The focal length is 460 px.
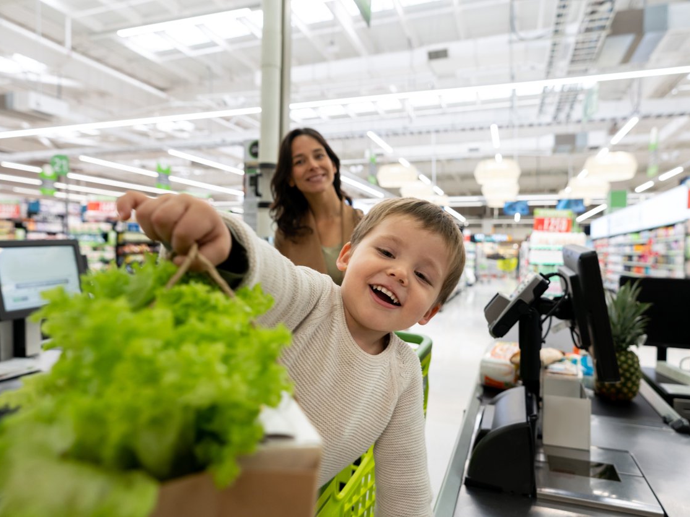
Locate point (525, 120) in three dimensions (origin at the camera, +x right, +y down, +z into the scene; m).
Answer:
(3.90, -2.98, 9.95)

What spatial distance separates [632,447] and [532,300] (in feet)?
2.13

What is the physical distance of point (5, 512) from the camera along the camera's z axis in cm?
26

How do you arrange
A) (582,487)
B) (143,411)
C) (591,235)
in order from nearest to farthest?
(143,411)
(582,487)
(591,235)

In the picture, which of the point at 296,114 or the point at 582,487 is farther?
the point at 296,114

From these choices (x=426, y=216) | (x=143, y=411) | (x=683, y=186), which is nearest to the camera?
(x=143, y=411)

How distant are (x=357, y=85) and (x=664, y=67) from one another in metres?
5.22

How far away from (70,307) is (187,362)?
154mm

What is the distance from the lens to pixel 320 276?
100 centimetres

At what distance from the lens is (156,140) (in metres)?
14.1

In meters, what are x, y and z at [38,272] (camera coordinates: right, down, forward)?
(-1.53, 0.07, 2.33)

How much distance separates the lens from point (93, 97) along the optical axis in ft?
37.8

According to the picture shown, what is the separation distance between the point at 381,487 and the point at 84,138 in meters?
15.7

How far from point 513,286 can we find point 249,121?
1213 centimetres

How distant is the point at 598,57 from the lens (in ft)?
18.6

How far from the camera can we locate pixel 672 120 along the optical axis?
1219 cm

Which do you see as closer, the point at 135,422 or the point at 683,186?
the point at 135,422

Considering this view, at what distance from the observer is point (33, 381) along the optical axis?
0.38m

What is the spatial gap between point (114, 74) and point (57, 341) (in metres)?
10.7

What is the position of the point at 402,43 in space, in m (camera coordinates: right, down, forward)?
(1.10, -4.11, 8.83)

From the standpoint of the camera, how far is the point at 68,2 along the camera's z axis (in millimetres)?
7159

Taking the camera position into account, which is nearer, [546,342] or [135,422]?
[135,422]

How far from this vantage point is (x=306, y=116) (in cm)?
1177
